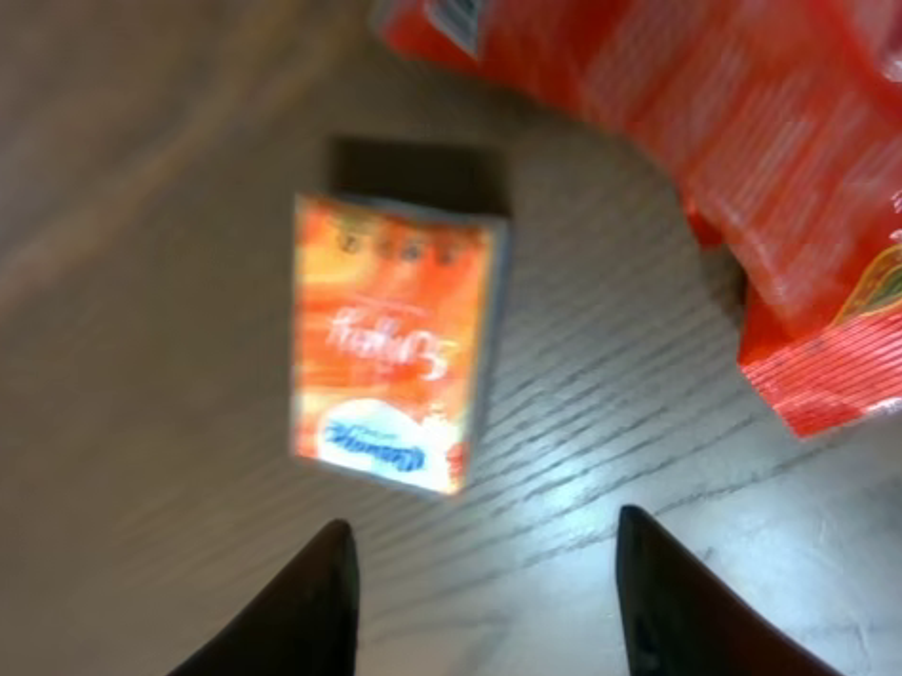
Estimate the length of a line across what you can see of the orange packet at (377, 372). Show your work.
Real size: about 7.2 cm
Endpoints: (363, 471), (403, 205)
Size in the image = sqrt((403 - 363)^2 + (471 - 205)^2) = 269 px
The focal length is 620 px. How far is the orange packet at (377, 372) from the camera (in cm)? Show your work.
Depth = focal length * real size / size in the image = 620 * 7.2 / 269 = 16.6 cm
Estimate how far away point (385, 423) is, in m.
0.16
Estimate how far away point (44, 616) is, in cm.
26.2
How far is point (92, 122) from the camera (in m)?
0.19
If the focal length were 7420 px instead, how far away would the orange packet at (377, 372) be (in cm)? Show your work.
Depth = focal length * real size / size in the image = 7420 * 7.2 / 269 = 198.6 cm
